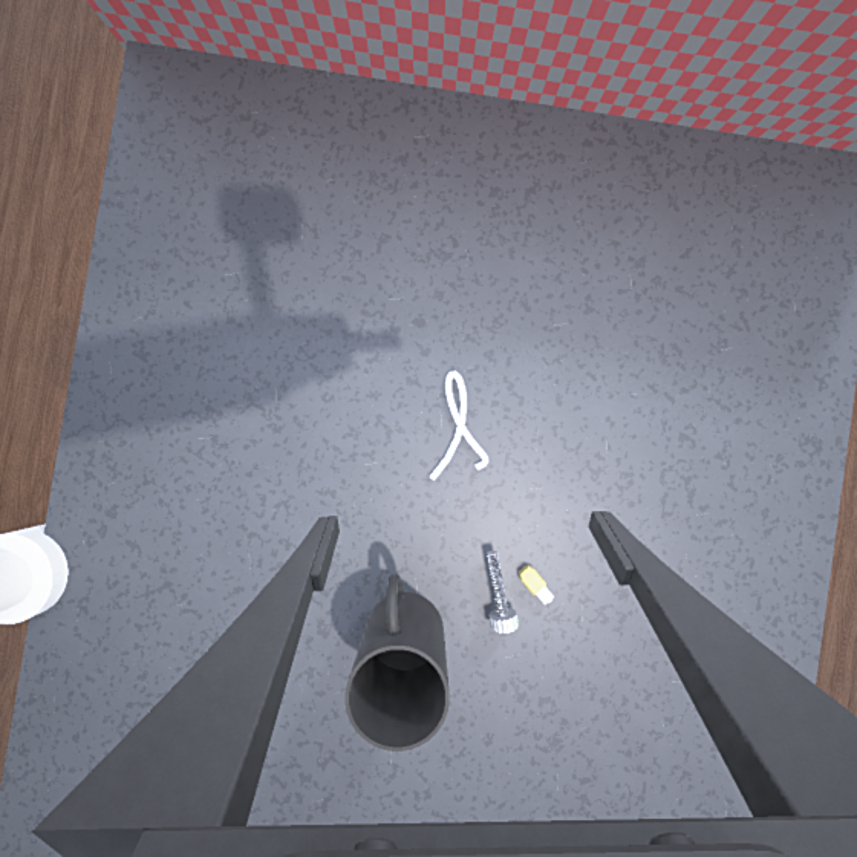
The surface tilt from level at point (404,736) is 90 degrees.
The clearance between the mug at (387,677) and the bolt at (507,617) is 5 centimeters.
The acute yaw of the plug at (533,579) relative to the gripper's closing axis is 51 degrees.
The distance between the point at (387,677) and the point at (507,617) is 13 centimeters.
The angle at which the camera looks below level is 89 degrees.
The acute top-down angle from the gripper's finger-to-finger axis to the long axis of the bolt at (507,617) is 81 degrees.
